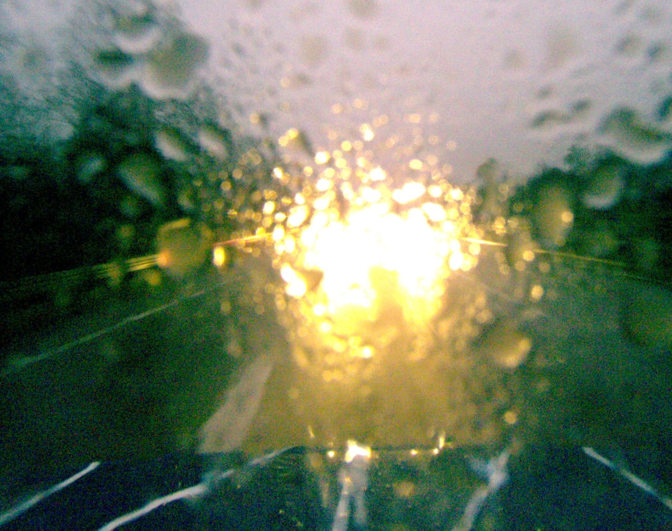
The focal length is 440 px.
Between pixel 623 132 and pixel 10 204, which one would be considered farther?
pixel 10 204

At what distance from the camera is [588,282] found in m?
9.93

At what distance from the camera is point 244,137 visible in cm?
6677

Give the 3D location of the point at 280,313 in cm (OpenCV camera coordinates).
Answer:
(-97, 84, 821)

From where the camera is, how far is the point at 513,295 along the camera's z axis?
28.6ft

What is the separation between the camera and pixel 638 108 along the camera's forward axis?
11380mm

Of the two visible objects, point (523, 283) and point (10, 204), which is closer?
point (523, 283)

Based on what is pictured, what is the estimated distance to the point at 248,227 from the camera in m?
45.1

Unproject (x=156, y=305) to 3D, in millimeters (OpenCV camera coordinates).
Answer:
(-3687, 784, 9542)

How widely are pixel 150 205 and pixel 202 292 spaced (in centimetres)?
1957

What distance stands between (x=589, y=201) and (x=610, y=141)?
69.9 inches

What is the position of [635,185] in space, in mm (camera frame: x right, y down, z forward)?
(8369, -2239, 11753)

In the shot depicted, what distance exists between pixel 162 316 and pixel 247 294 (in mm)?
2159

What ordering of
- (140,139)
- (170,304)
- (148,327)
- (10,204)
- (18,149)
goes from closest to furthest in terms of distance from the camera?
1. (148,327)
2. (170,304)
3. (10,204)
4. (140,139)
5. (18,149)

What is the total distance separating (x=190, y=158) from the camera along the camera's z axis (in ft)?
219

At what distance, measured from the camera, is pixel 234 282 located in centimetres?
1245

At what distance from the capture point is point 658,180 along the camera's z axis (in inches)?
446

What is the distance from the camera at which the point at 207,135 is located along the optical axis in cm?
6528

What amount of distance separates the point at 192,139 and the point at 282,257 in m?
50.9

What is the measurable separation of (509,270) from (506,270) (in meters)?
0.24

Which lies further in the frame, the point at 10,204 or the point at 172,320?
the point at 10,204

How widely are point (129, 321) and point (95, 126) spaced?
23.6m

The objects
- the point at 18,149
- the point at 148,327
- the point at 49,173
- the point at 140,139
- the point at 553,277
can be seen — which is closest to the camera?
the point at 148,327
